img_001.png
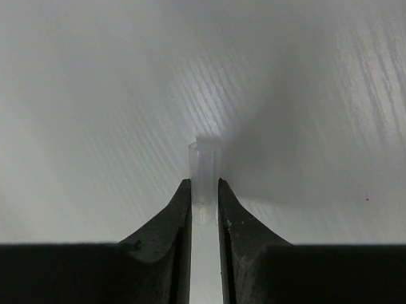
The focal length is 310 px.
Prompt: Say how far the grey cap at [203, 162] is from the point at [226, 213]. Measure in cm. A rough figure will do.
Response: 5 centimetres.

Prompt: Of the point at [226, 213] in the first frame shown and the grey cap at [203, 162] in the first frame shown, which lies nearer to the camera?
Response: The point at [226, 213] in the first frame shown.

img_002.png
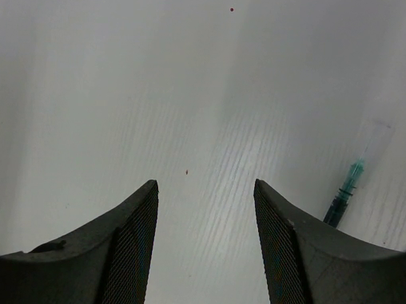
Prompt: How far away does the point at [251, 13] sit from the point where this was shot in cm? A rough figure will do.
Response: 24 centimetres.

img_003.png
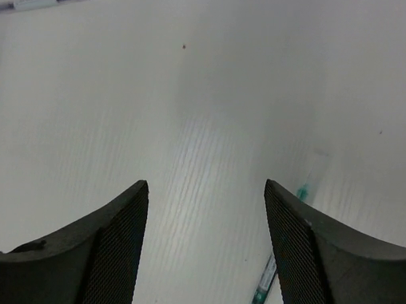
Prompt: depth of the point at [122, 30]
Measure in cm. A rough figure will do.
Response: 28 centimetres.

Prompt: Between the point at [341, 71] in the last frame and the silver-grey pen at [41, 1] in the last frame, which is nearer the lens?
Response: The point at [341, 71] in the last frame.

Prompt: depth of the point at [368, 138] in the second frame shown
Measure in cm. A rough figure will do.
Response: 20 centimetres.

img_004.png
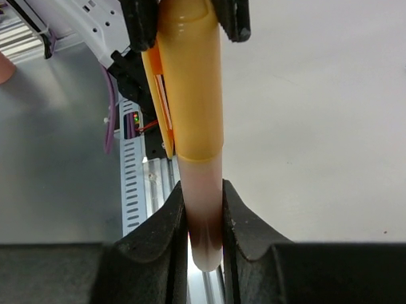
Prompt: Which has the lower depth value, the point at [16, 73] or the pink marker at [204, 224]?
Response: The pink marker at [204, 224].

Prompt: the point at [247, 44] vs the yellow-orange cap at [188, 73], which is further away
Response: The point at [247, 44].

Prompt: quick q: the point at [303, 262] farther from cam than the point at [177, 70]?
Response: Nope.

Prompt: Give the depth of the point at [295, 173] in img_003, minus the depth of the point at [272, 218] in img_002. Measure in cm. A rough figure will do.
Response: 13 centimetres.

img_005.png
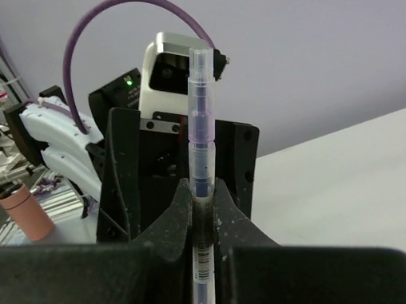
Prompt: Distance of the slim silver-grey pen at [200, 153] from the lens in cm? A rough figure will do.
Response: 11 centimetres.

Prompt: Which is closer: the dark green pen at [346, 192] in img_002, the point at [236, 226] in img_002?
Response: The dark green pen at [346, 192] in img_002.

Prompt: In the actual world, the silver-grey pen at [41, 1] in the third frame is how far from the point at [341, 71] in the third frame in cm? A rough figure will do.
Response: 28 centimetres.

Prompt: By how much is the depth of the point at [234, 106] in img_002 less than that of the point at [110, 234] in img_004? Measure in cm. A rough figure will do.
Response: 22 centimetres.

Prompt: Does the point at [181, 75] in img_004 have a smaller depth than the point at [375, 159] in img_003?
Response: Yep.

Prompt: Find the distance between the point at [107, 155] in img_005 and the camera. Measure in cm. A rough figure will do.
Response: 21 centimetres.

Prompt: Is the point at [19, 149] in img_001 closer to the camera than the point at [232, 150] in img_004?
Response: Yep.

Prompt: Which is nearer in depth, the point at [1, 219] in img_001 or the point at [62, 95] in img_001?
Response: The point at [62, 95] in img_001.

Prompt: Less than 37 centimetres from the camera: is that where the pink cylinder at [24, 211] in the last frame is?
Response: Nope.

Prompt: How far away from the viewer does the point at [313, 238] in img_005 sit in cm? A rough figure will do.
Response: 49 centimetres.

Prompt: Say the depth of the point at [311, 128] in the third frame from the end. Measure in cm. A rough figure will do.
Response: 24 centimetres.

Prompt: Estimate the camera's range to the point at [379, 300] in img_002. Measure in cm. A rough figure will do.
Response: 5 centimetres.

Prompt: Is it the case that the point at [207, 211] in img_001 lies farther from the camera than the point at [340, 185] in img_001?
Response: Yep.

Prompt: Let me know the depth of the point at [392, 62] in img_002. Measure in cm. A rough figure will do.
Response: 20 centimetres.

